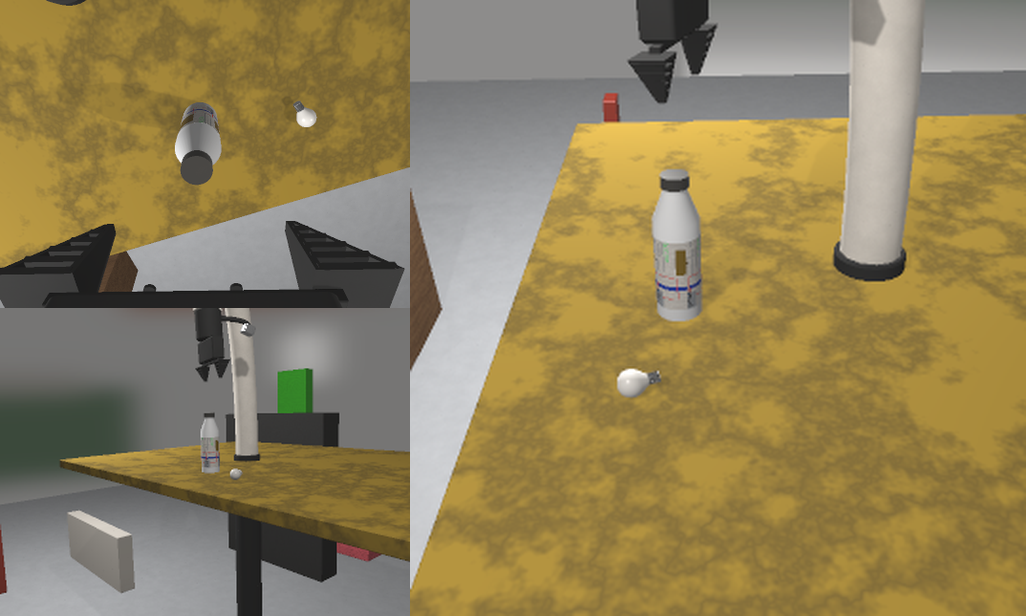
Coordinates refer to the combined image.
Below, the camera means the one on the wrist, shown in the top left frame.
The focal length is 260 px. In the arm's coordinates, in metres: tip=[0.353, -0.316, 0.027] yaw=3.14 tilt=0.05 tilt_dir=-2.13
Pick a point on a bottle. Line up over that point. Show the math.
Bottle: pixel (198, 142)
Where the gripper would land: (201, 159)
Gap right in the image ≈ -0.004 m
Gap up in the image ≈ 0.006 m
Image right, in the arm's axes = (cos(yaw), sin(yaw)) = (cos(3.14), sin(3.14)) = (-1.000, 0.002)
Image up, in the arm's axes = (-sin(yaw), cos(yaw)) = (-0.002, -1.000)
Move = gap right × image right + gap up × image up = -0.004 × (-1.000, 0.002) + 0.006 × (-0.002, -1.000) = (0.004, -0.006) m
Goal = tip + move = (0.353, -0.316) + (0.004, -0.006) = (0.357, -0.322) m
Distance to move = √(0.004² + (-0.006)²) = 0.007 m
Lined up before moving (within 0.02 m)? 0.007 < 0.02, so yes
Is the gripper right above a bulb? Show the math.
Bulb: pixel (305, 115)
Where the gripper would land: (201, 159)
Gap right in the image ≈ 0.144 m
Gap up in the image ≈ -0.004 m
Image right, in the arm's axes = (cos(yaw), sin(yaw)) = (cos(3.14), sin(3.14)) = (-1.000, 0.002)
Image up, in the arm's axes = (-sin(yaw), cos(yaw)) = (-0.002, -1.000)
Move = gap right × image right + gap up × image up = 0.144 × (-1.000, 0.002) + (-0.004) × (-0.002, -1.000) = (-0.144, 0.004) m
Goal = tip + move = (0.353, -0.316) + (-0.144, 0.004) = (0.209, -0.312) m
Distance to move = √((-0.144)² + 0.004²) = 0.144 m
Lined up (within 0.02 m)? 0.144 ≥ 0.02, so no
